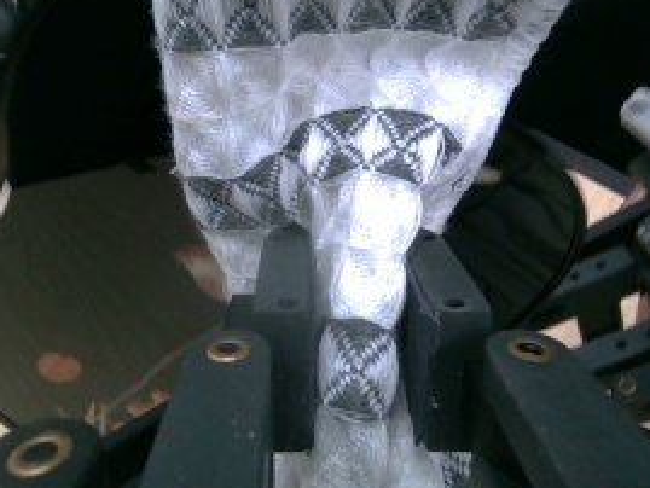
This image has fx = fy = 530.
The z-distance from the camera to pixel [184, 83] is 8.8 centimeters.
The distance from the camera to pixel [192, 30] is 8.4 centimeters.
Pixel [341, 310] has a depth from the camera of 7.7 centimeters.
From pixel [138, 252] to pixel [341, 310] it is 9.5 centimeters.
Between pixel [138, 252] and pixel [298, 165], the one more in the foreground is pixel [298, 165].
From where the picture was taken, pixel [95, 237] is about 14.7 centimeters away.
